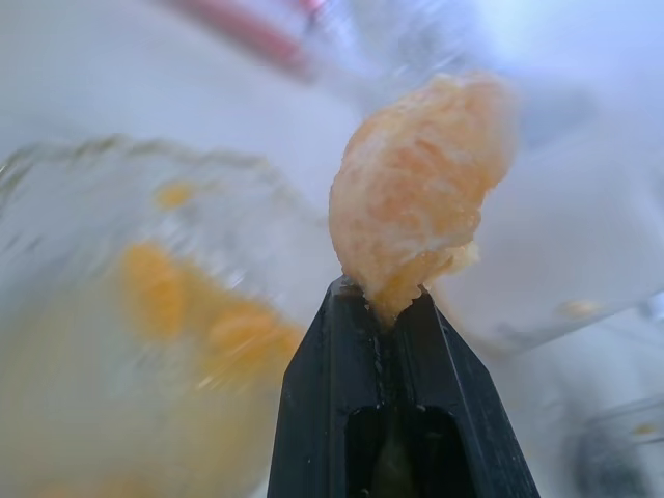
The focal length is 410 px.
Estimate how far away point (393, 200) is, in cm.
6.8
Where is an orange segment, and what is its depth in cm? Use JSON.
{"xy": [153, 280], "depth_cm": 18.0}
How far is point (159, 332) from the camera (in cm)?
17.5
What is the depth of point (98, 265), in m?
0.17
